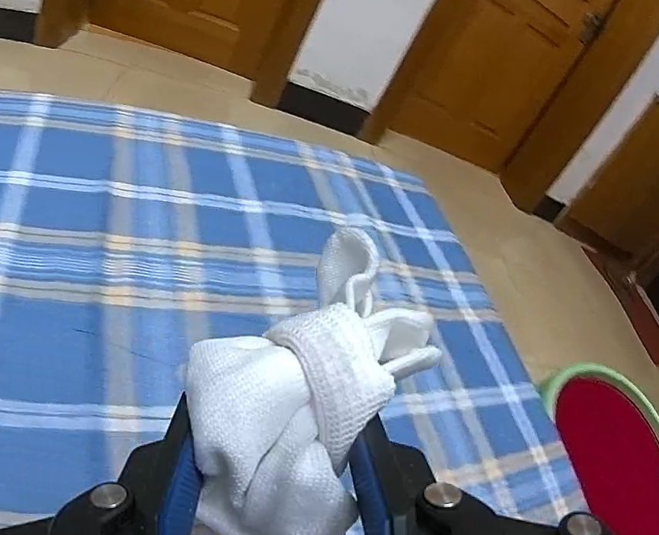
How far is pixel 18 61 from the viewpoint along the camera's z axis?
1289 mm

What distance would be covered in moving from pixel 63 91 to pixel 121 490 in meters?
1.570

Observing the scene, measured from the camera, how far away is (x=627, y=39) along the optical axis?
1646 mm

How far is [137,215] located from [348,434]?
212mm

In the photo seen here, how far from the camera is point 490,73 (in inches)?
76.81

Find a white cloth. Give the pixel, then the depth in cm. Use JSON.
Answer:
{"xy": [290, 431], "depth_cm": 9.3}

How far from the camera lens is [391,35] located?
62.17 inches

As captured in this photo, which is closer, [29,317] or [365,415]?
[365,415]

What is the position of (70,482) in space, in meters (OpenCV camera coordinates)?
(-0.096, 0.081, 0.146)

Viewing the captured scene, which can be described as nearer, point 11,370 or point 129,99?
point 11,370

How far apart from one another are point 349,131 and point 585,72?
1202 millimetres

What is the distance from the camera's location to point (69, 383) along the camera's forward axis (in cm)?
17.4

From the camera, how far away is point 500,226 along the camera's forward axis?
6.338ft

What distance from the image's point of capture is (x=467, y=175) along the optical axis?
2.152 metres

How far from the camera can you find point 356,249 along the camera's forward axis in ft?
0.414

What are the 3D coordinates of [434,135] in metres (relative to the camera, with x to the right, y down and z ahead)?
(0.500, -0.620, 2.152)

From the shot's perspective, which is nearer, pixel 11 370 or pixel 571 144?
pixel 11 370

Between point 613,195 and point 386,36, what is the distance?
146.7 cm
